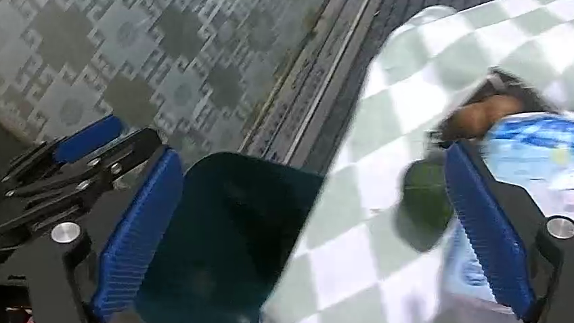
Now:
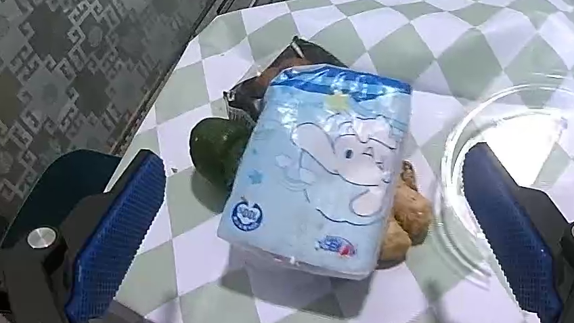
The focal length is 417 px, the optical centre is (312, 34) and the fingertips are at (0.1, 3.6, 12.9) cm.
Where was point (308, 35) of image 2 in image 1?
[499, 61]
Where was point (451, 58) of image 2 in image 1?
out of view
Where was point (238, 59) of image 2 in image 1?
[426, 85]
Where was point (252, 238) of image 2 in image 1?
[479, 292]
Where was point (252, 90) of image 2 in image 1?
[459, 129]
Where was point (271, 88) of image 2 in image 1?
[495, 141]
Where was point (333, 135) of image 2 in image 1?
[558, 190]
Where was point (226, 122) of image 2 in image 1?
[438, 167]
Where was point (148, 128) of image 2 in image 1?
[345, 164]
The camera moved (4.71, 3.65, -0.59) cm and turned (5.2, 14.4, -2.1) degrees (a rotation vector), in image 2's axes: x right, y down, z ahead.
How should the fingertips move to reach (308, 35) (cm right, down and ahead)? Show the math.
Same point in image 1: (499, 61)
Lens distortion: too large to triangulate
Depth ≈ 23.5 cm
Right of the camera = (x - centre x) × depth / focal length = (308 - 312) × 23.5 / 417 = -0.2 cm
Down from the camera = (y - centre y) × depth / focal length = (35 - 34) × 23.5 / 417 = 0.1 cm
From the fingertips = (right, down, depth) - fingertips = (-0.2, 0.1, 23.5) - (0.1, 3.6, 12.9) = (-0.3, -3.5, 10.6) cm
Is that point where the fingertips would close? no
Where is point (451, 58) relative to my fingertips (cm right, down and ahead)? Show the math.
Same point in image 1: out of view, so can't triangulate
Depth ≈ 20.5 cm
Right of the camera ≈ 7.1 cm
Down from the camera ≈ 1.2 cm
From the fingertips = (right, down, depth) - fingertips = (7.1, 1.2, 20.5) - (0.1, 3.6, 12.9) = (7.0, -2.4, 7.6) cm
Is that point where the fingertips would close? no
